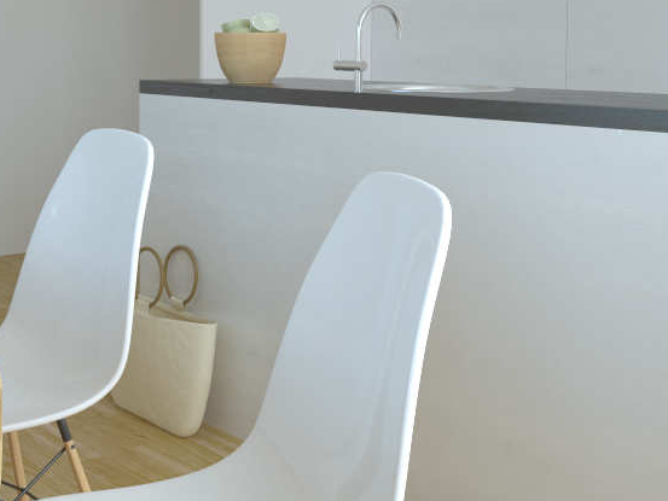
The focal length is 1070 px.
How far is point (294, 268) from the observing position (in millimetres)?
2697

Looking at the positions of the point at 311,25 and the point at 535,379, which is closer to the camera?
the point at 535,379

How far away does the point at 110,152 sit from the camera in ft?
6.40

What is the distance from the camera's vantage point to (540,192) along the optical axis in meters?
2.10

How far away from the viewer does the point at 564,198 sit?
81.0 inches

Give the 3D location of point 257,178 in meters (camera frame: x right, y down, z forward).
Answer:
(-0.20, -0.19, 2.77)

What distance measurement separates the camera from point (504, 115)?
2.14 m

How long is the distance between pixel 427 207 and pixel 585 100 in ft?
3.44

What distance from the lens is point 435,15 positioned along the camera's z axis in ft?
15.2

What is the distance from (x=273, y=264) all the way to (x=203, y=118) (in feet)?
1.56

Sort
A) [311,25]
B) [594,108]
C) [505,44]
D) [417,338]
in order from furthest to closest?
[311,25] > [505,44] > [594,108] > [417,338]

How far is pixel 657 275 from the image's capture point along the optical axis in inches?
76.1

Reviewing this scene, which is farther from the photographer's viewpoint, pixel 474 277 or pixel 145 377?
pixel 145 377

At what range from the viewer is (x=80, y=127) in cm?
550

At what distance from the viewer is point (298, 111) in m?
2.61

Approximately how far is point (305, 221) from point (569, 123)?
0.83m

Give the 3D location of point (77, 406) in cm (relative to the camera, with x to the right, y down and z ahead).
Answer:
(-41, 25, 174)

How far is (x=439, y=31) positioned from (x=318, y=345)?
11.2 ft

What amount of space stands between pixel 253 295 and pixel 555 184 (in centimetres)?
103

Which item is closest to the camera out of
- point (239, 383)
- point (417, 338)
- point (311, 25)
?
point (417, 338)

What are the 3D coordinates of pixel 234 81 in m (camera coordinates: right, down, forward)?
(-0.28, -0.47, 2.97)

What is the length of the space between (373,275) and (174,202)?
5.92 ft

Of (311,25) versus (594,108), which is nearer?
(594,108)
